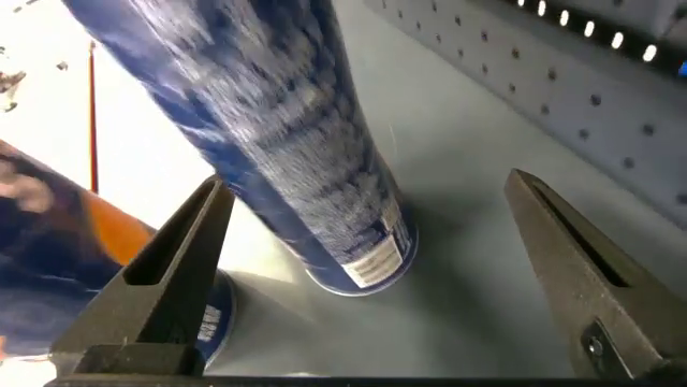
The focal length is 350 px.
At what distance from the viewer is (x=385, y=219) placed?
14.3 centimetres

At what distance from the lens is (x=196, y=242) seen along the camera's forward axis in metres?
0.093

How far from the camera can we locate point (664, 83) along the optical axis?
14.3cm

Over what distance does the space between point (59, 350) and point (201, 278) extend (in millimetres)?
35

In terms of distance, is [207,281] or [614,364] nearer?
[614,364]

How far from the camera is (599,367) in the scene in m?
0.076

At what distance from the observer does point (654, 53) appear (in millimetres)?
149

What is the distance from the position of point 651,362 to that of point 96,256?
15.2 centimetres

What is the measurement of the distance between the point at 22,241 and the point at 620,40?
24.2cm

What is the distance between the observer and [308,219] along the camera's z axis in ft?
0.386

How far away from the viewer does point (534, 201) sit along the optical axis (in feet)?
0.345

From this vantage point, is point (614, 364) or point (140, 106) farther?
point (140, 106)

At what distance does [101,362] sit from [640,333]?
98 millimetres

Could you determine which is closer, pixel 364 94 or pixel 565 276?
pixel 565 276

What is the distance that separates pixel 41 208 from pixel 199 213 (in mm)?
50

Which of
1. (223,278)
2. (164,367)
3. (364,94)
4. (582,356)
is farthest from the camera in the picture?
(364,94)

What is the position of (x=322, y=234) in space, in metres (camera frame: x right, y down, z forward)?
(-0.007, 0.015, 0.127)

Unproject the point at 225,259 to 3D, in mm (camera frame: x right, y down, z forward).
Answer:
(-78, 45, 237)

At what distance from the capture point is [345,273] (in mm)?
155

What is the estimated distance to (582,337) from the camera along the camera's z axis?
0.269ft

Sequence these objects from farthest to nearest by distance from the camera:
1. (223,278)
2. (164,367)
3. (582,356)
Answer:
1. (223,278)
2. (582,356)
3. (164,367)

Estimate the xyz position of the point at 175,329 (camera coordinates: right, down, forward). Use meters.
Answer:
(-0.038, 0.032, 0.081)

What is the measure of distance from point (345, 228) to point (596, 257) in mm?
74
